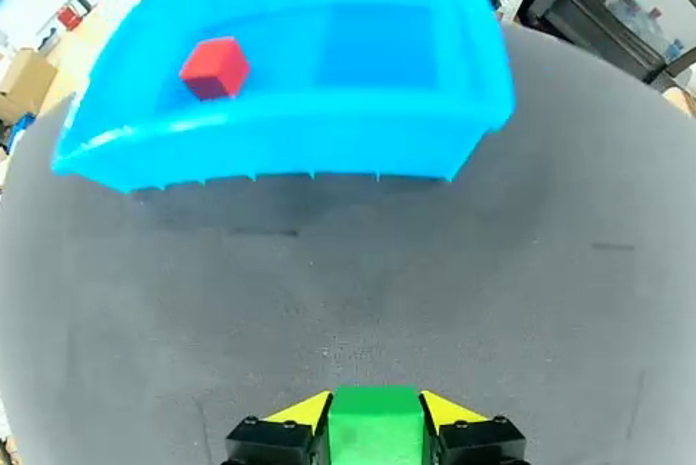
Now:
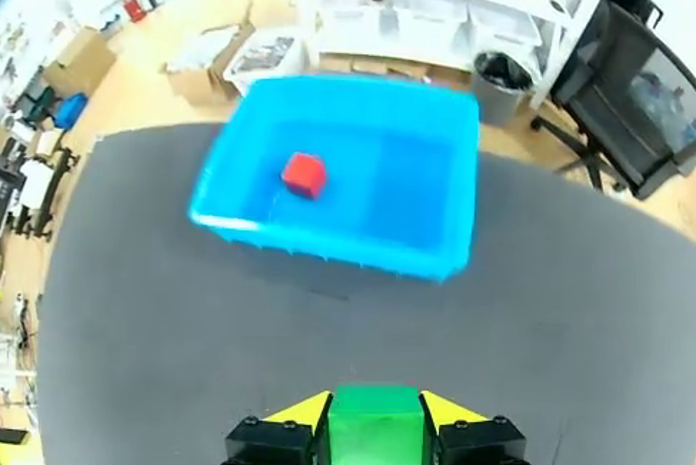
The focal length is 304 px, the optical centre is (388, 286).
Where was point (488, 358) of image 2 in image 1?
[546, 301]
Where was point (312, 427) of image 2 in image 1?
on the gripper
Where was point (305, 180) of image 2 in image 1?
[212, 69]
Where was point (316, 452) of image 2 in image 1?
on the gripper
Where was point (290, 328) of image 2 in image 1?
[214, 303]
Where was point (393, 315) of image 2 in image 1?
[379, 249]
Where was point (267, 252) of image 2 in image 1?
[177, 192]
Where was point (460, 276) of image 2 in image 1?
[482, 171]
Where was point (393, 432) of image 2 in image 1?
moved
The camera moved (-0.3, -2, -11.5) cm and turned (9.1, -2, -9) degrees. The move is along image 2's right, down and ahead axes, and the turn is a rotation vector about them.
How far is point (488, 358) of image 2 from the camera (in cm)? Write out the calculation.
In image 1: (546, 301)
Lens distortion: too large to triangulate
Depth ≈ 25.6 cm
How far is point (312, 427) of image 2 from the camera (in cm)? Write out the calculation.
In image 1: it moves with the camera, so can't triangulate
Depth ≈ 8.4 cm
